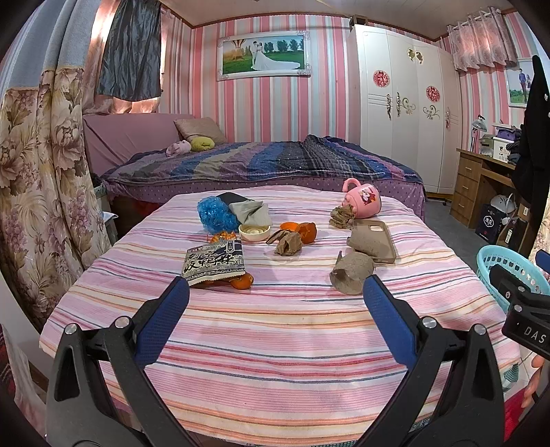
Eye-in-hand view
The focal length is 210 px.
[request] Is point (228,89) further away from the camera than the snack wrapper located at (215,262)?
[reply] yes
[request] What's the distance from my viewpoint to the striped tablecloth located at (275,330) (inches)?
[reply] Roughly 8.2 in.
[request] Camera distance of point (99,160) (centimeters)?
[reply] About 118.1 cm.
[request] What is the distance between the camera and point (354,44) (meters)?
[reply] Somewhere near 2.034 m.
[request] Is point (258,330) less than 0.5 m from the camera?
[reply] yes
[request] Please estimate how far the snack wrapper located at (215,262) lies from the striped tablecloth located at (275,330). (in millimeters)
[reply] About 121 mm apart.
